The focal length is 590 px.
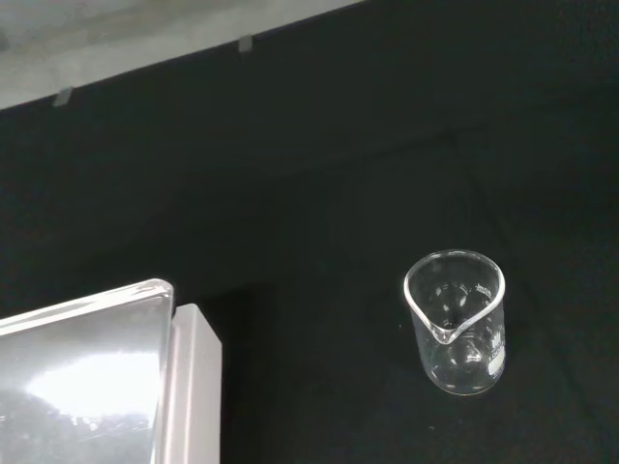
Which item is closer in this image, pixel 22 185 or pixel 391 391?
pixel 391 391

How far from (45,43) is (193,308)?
0.800 metres

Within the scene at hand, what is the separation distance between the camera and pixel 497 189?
0.474m

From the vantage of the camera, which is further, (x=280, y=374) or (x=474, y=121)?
(x=474, y=121)

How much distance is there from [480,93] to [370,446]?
14.41 inches

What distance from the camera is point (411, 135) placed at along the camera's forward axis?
1.814 ft

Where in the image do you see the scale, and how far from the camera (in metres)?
(116, 376), 0.336 metres

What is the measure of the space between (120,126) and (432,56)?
0.370 m

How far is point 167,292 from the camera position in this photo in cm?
37.2

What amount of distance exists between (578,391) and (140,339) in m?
0.256

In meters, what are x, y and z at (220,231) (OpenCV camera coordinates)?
(-0.082, -0.001, 0.524)

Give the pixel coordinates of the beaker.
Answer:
[457,321]

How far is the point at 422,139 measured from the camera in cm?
54.4

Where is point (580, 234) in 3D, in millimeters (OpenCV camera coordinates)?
(190, 1, 422)

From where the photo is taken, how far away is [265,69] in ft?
2.359

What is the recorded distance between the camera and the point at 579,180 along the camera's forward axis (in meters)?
0.459

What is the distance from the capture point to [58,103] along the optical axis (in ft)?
2.603

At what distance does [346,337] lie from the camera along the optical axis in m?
0.408

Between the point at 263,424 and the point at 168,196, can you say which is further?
the point at 168,196
